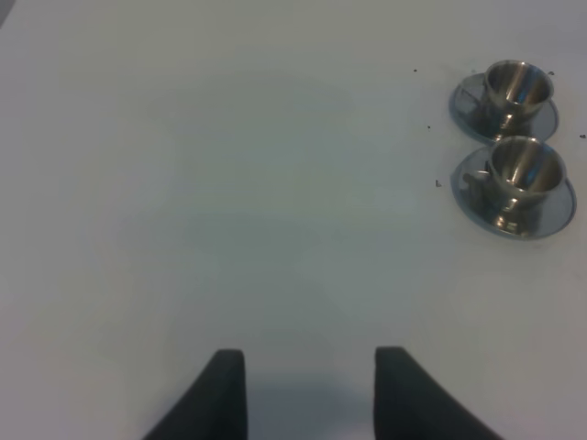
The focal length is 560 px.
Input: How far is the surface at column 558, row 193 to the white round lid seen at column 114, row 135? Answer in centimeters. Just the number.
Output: not in view
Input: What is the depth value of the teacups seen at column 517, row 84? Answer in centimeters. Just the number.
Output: 45.6
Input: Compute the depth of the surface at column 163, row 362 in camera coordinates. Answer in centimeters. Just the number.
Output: 33.9
